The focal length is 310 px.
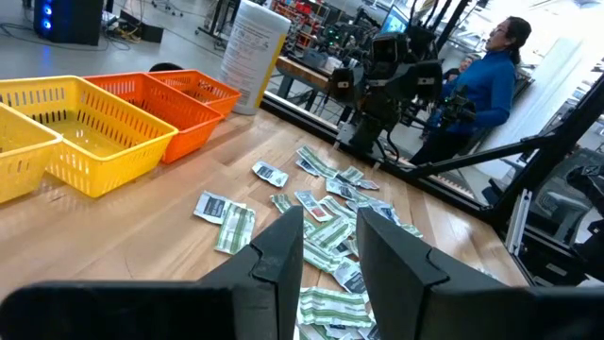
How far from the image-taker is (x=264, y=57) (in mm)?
629

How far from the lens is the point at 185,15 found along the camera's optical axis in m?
5.201

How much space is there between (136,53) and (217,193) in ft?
12.974

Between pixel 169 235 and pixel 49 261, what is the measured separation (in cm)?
9.3

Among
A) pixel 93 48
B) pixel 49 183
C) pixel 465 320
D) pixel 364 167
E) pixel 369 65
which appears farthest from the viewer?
pixel 93 48

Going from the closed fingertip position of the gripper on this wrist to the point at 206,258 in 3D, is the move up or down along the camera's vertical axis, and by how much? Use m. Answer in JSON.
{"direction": "down", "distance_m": 0.062}

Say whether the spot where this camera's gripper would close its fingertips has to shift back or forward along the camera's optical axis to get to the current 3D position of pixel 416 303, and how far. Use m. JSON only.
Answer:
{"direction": "back", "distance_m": 0.047}

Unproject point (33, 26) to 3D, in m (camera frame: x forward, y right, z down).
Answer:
(2.914, -2.598, -1.408)

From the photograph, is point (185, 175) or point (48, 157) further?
point (185, 175)

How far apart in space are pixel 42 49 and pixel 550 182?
3.654m

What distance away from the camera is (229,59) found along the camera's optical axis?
640 millimetres

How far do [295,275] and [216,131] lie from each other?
1.646 ft

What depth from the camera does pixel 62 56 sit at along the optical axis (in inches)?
106.39

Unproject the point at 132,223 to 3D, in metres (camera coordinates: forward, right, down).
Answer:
(0.293, -0.165, 0.048)

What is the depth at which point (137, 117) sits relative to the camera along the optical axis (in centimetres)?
36.3

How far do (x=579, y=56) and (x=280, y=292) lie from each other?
4.678 m

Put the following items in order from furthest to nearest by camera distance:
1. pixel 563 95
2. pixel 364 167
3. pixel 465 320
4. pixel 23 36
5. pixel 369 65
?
pixel 563 95 → pixel 23 36 → pixel 364 167 → pixel 369 65 → pixel 465 320

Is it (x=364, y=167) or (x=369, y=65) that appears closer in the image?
(x=369, y=65)

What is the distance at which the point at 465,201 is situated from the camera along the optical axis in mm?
756

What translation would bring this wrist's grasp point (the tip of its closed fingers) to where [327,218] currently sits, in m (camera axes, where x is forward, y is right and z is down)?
(0.332, 0.025, 0.046)

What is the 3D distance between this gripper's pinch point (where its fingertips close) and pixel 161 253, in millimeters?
224

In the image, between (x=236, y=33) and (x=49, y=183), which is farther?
(x=236, y=33)

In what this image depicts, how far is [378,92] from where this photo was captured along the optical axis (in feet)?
1.829

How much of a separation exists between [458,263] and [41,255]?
0.946 feet

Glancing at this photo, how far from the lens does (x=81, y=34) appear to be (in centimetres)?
308.8

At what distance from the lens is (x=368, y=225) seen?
9.0cm

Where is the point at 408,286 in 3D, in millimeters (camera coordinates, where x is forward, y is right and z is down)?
(66, 23, 25)
